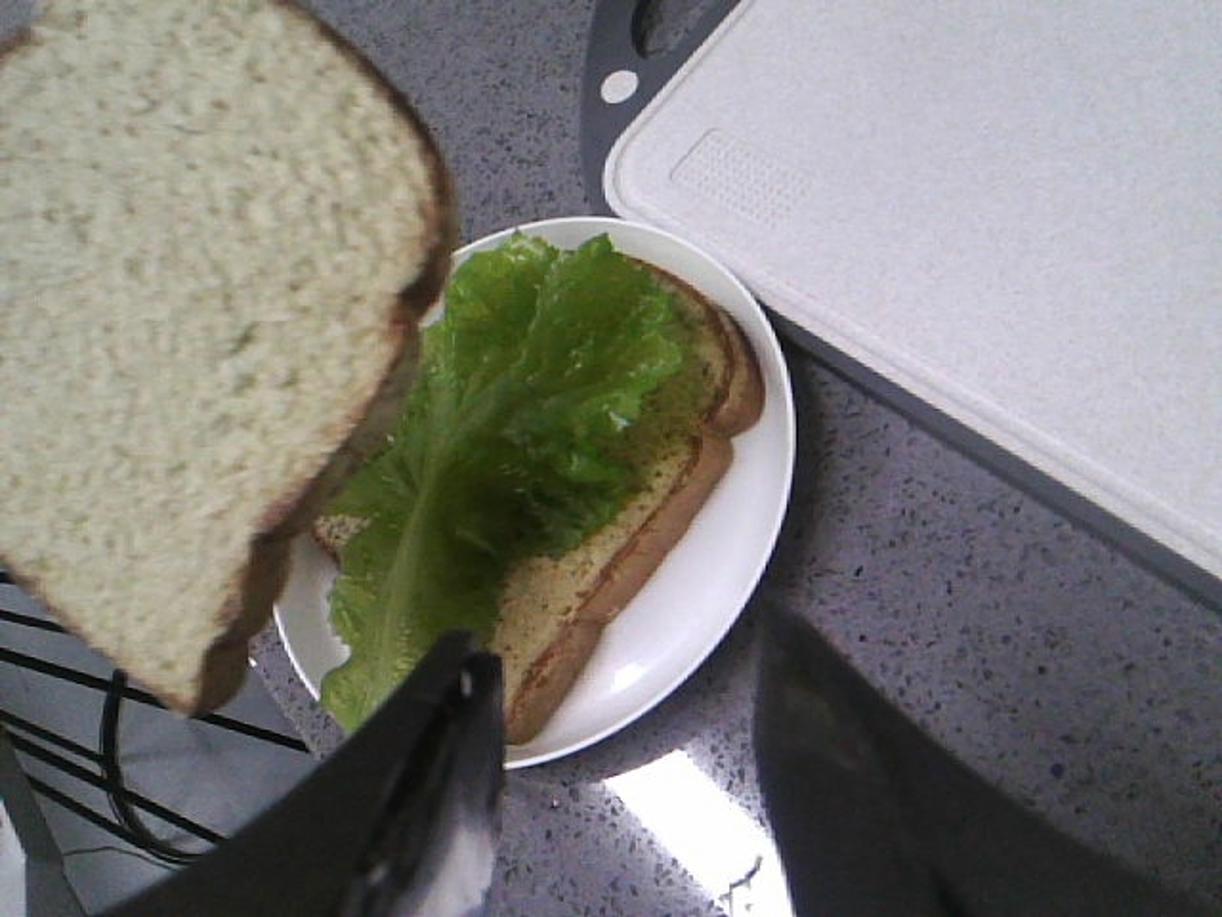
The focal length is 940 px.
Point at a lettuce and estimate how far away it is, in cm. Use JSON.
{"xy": [503, 467], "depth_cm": 27.6}
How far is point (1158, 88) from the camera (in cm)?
28.1
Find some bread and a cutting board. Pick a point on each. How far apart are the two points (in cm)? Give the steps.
Bread: at (558, 600), depth ~ 26.8 cm
Cutting board: at (961, 191), depth ~ 29.2 cm
Difference in the image plane ~ 17.3 cm
Depth difference = 29.2 - 26.8 = 2.4 cm
Distance = sqrt(difference in the image plane**2 + depth difference**2) = sqrt(17.3**2 + 2.4**2) = 17.5 cm
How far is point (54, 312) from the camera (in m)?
0.132
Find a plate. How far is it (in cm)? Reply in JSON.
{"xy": [690, 602], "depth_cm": 26.5}
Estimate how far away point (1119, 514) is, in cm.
23.6
